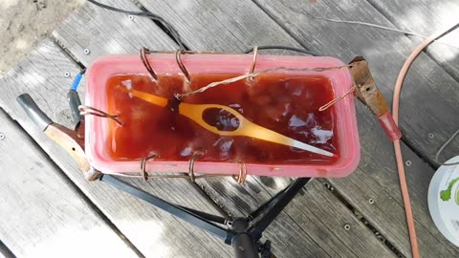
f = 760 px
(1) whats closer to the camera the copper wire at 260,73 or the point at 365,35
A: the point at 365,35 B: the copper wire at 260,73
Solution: B: the copper wire at 260,73
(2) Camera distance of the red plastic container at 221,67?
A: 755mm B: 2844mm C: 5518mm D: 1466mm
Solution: A: 755mm
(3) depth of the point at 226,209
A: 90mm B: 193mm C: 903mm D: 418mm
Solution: C: 903mm
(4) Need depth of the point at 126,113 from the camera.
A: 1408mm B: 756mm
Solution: B: 756mm
